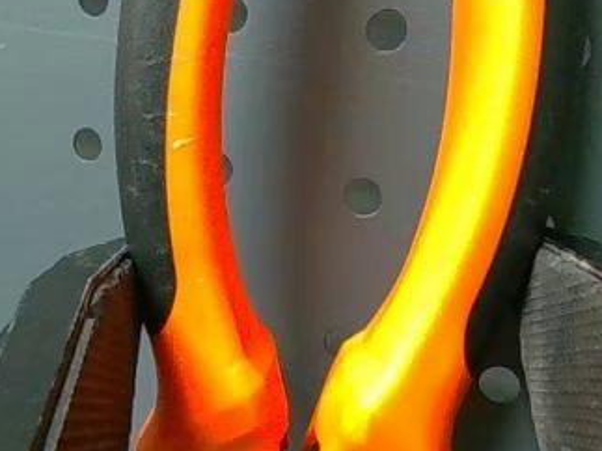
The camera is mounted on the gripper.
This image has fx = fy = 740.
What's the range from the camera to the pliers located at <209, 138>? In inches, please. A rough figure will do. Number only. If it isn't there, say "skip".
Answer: 3
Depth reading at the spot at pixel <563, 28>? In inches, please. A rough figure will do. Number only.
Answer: 3
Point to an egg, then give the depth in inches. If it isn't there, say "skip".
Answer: skip
